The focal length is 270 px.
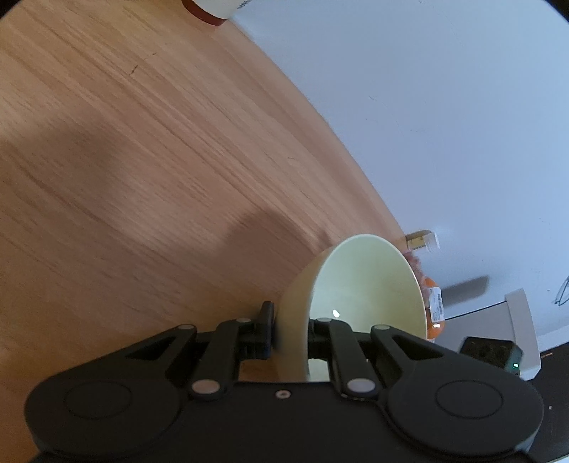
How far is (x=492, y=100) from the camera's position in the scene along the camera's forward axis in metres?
0.27

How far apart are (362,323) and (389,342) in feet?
0.37

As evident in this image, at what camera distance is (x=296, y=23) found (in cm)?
25.1

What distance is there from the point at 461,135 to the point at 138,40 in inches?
17.56

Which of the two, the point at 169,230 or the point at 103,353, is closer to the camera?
the point at 103,353

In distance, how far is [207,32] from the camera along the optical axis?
19.7 centimetres

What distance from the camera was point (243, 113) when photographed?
0.20 metres

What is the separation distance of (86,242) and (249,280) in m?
0.09

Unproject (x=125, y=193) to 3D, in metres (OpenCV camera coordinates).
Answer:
(-0.075, -0.022, 0.106)

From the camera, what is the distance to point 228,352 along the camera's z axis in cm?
7.5

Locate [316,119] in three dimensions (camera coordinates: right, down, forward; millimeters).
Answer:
(42, -166, 335)

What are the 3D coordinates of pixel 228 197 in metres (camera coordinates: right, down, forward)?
(-0.035, -0.027, 0.161)

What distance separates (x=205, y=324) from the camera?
0.399ft

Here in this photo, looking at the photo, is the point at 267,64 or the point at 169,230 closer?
the point at 169,230

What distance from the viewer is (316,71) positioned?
30.5cm

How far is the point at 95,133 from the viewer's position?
0.319 ft

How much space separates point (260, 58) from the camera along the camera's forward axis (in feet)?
0.88

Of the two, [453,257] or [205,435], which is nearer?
[205,435]

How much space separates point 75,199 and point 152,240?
0.137 feet

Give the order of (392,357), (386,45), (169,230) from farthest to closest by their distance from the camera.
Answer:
(386,45) → (169,230) → (392,357)

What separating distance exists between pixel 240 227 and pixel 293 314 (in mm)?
72

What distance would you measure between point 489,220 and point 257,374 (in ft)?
1.97

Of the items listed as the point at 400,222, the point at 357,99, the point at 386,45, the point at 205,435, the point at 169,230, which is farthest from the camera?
the point at 400,222
